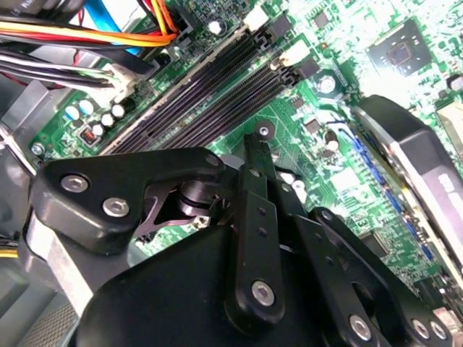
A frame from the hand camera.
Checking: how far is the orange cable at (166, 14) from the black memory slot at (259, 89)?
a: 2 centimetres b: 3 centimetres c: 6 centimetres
c
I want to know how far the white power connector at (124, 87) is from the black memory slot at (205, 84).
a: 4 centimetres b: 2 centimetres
a
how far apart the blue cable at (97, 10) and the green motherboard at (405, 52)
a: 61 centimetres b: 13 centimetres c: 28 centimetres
b
